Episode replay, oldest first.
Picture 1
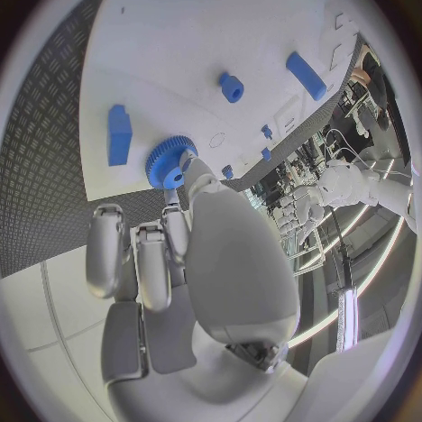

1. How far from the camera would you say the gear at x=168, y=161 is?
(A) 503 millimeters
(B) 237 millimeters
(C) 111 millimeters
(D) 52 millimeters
C
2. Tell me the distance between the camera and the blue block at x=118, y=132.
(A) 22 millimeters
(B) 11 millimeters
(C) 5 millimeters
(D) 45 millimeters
D
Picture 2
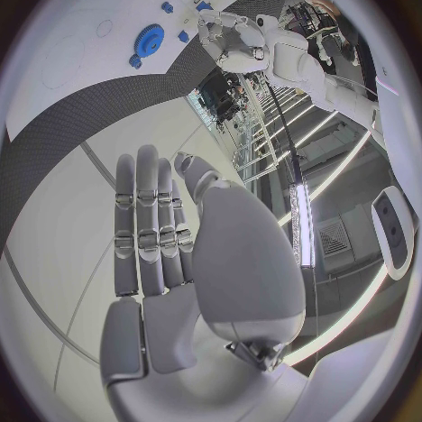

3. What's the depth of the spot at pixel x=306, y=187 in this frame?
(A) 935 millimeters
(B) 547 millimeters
B
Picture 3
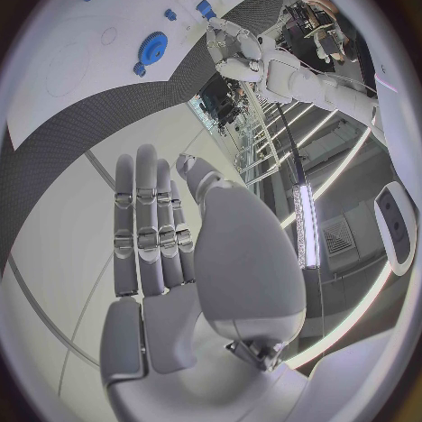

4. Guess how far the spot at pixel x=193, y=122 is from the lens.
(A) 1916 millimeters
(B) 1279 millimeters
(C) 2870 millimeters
B
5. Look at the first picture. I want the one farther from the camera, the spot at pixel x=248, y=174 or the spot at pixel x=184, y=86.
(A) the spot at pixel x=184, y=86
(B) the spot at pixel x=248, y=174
B
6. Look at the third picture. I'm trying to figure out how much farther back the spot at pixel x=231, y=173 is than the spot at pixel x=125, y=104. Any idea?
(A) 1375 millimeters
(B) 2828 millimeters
A
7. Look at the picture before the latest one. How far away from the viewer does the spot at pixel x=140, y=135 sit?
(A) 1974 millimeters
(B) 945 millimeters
B
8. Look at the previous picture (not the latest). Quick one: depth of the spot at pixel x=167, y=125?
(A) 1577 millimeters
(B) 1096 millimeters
B
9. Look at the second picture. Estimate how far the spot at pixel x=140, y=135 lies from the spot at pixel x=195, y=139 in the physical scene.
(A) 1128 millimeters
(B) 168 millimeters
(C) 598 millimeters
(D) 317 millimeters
C
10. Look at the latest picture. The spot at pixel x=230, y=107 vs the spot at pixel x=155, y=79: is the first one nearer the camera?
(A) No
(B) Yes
A
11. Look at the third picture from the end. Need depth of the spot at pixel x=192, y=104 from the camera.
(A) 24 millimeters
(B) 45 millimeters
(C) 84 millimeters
C
